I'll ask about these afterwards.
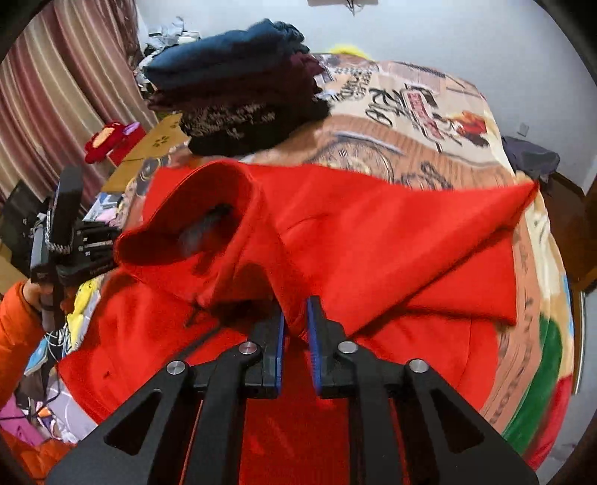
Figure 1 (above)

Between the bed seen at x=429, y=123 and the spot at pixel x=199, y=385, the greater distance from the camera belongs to the bed seen at x=429, y=123.
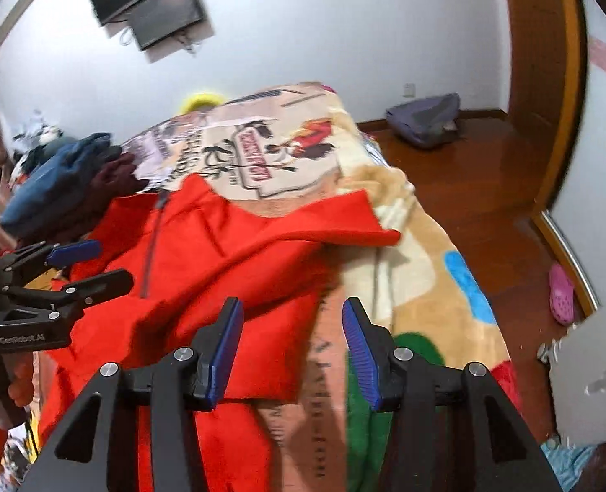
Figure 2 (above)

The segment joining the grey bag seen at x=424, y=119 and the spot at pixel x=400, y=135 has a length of 174 millimetres.
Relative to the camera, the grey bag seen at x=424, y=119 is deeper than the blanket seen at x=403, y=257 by 858 millimetres.
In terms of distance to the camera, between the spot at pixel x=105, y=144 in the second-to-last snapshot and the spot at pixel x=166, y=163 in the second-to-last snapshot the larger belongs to the spot at pixel x=105, y=144 in the second-to-last snapshot.
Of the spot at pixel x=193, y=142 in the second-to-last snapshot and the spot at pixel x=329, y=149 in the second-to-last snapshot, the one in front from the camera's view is the spot at pixel x=329, y=149 in the second-to-last snapshot.
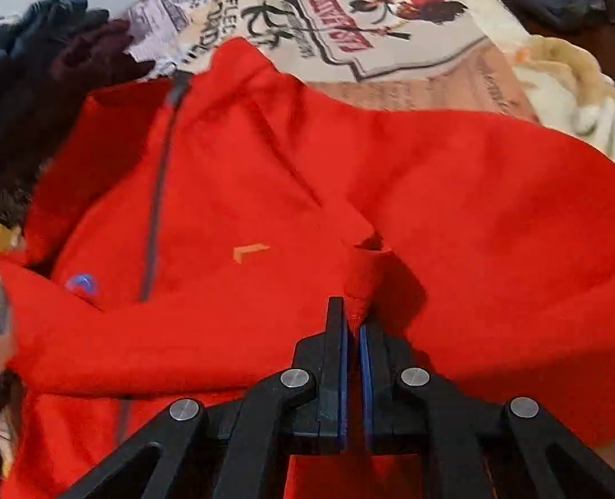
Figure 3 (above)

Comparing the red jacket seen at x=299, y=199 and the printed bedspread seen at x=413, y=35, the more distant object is the printed bedspread.
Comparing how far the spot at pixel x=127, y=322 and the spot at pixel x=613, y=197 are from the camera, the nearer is the spot at pixel x=613, y=197.
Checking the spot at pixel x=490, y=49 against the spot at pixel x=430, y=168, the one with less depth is the spot at pixel x=430, y=168.
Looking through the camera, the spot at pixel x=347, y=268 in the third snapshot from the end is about 151 millimetres away.
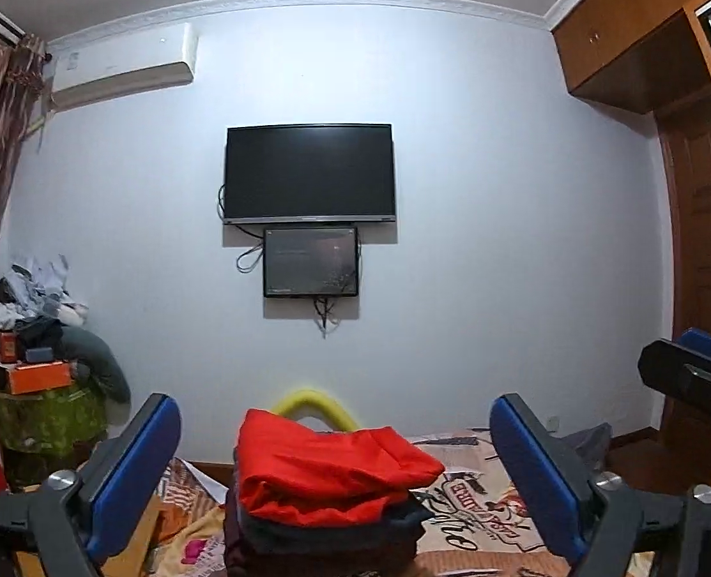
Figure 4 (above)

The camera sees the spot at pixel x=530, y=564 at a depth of 509 millimetres.
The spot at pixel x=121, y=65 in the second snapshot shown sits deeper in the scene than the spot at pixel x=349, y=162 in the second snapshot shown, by 450 millimetres.
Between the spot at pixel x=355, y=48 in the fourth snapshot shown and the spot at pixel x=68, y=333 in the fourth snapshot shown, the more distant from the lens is the spot at pixel x=355, y=48 in the fourth snapshot shown.
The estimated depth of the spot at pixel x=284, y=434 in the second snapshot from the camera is 141 millimetres.
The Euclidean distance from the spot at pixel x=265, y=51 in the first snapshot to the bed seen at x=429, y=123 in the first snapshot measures 354 millimetres.
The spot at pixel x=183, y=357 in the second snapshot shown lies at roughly 71 millimetres from the camera.
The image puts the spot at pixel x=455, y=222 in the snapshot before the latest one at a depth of 150 millimetres.
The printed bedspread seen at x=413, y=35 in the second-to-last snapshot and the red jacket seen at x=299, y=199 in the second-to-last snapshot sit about 256 millimetres from each other.
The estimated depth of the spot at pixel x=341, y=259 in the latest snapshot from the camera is 1588 millimetres.
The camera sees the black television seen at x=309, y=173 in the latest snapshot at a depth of 1581 millimetres.
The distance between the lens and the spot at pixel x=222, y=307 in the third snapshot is 165 millimetres.
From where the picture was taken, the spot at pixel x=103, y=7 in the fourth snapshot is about 1306 millimetres away.
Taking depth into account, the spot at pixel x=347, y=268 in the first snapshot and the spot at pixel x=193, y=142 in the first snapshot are 409 millimetres apart.
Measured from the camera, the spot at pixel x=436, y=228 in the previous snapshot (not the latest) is 154 millimetres away.
